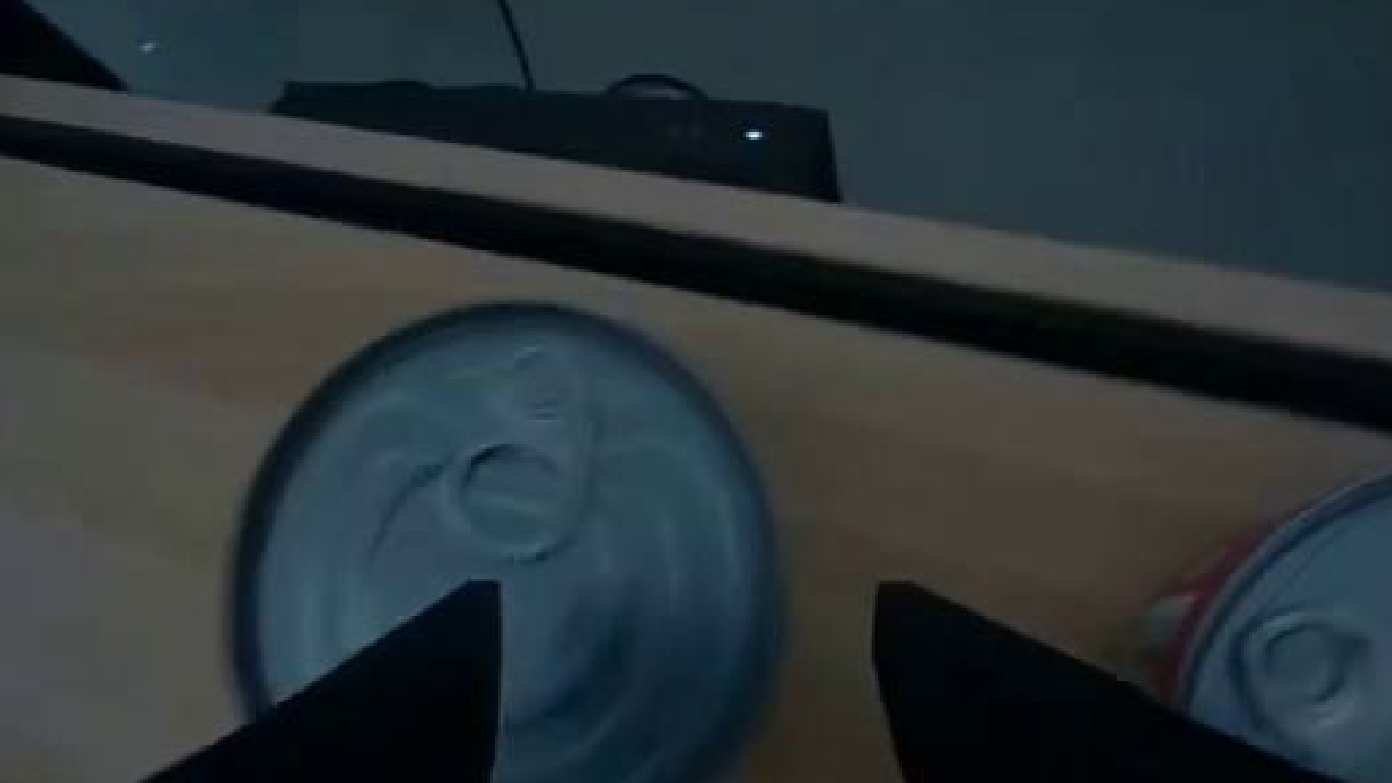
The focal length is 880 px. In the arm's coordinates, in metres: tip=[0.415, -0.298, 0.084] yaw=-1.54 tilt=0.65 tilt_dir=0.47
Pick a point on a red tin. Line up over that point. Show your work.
Red tin: pixel (1328, 663)
Going straight down, the gripper lands at: (713, 614)
Error right in the image: about 0.073 m
Error up in the image: about -0.006 m
Image right, in the arm's axes = (cos(yaw), sin(yaw)) = (cos(-1.54), sin(-1.54)) = (0.031, -1.000)
Image up, in the arm's axes = (-sin(yaw), cos(yaw)) = (1.000, 0.031)
Move = error right * image right + error up * image up = 0.073 * (0.031, -1.000) + (-0.006) * (1.000, 0.031) = (-0.004, -0.073) m
Target = tip + move = (0.415, -0.298) + (-0.004, -0.073) = (0.411, -0.371) m
Distance to move = sqrt((-0.004)^2 + (-0.073)^2) = 0.073 m
Already lined up (within 0.02 m)? 0.073 >= 0.02, so no
